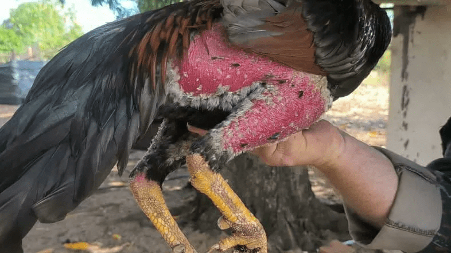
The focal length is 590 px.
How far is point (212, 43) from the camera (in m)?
0.636
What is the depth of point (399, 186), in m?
0.822
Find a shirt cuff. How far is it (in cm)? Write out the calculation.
Position in the image: (403, 211)
Edge pixels: (378, 248), (429, 170)
Apparent size = √((429 - 378)² + (248 - 170)²) = 93 px
Physical size ≈ 12.7 cm
Depth = focal length × physical size / apparent size = 590 × 12.7 / 93 = 80.6 cm
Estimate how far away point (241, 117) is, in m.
0.626
